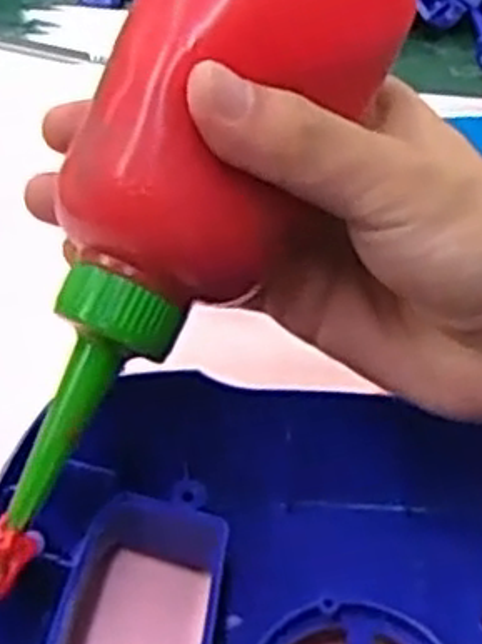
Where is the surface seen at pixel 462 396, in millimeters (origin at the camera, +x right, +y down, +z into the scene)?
(56, 18, 271)

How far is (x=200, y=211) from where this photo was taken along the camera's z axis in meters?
0.236

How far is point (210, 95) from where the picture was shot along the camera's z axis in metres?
0.225

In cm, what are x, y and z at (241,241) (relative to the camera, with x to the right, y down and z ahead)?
(0.0, -1.9, 24.5)

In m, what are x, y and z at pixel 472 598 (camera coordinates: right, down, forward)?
(0.063, 0.073, 0.298)

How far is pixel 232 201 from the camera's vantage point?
0.779 ft

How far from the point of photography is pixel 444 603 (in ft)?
0.976

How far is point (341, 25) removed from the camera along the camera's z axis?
0.251 m

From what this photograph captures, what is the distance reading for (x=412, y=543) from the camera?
0.311m

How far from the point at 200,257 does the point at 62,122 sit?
0.061 m

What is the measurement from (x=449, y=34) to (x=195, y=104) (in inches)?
15.50

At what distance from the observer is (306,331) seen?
0.295m

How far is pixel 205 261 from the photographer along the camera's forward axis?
0.799ft

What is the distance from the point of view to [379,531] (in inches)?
12.35
